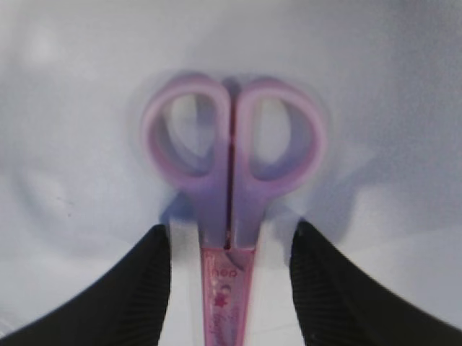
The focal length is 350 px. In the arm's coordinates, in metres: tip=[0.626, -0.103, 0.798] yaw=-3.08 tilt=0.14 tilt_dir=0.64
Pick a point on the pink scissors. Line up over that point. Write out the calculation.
Pink scissors: pixel (229, 200)
Going straight down, the gripper lands at: (229, 233)
Gap right in the picture ≈ 0.000 m
Gap up in the picture ≈ 0.017 m
Picture right, in the arm's axes = (cos(yaw), sin(yaw)) = (cos(-3.08), sin(-3.08)) = (-0.998, -0.062)
Picture up, in the arm's axes = (-sin(yaw), cos(yaw)) = (0.062, -0.998)
Move = gap right × picture right + gap up × picture up = 0.000 × (-0.998, -0.062) + 0.017 × (0.062, -0.998) = (0.001, -0.017) m
New position = tip + move = (0.626, -0.103) + (0.001, -0.017) = (0.627, -0.120) m
Distance to move = √(0.001² + (-0.017)²) = 0.017 m
Lined up before the move (within 0.02 m)? 0.017 < 0.02, so yes
